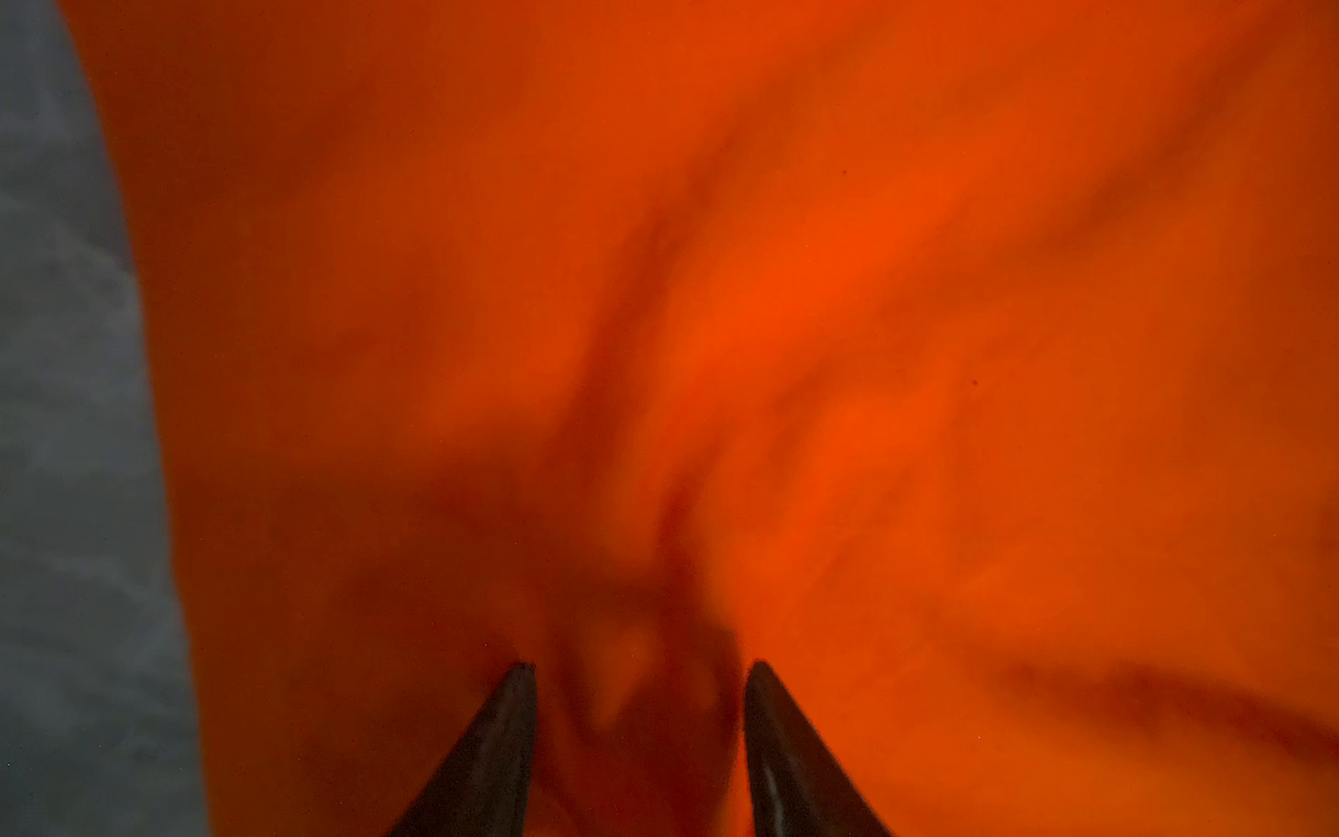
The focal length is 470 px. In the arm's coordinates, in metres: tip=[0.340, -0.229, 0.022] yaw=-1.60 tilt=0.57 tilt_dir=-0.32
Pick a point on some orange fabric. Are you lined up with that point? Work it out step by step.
Orange fabric: pixel (690, 338)
Going straight down, the gripper lands at: (637, 691)
Gap right in the picture ≈ 0.010 m
Gap up in the picture ≈ 0.066 m
Picture right, in the arm's axes = (cos(yaw), sin(yaw)) = (cos(-1.60), sin(-1.60)) = (-0.029, -1.000)
Picture up, in the arm's axes = (-sin(yaw), cos(yaw)) = (1.000, -0.029)
Move = gap right × picture right + gap up × picture up = 0.010 × (-0.029, -1.000) + 0.066 × (1.000, -0.029) = (0.066, -0.012) m
Goal = tip + move = (0.340, -0.229) + (0.066, -0.012) = (0.406, -0.241) m
Distance to move = √(0.066² + (-0.012)²) = 0.067 m
Lined up (within 0.02 m)? 0.067 ≥ 0.02, so no
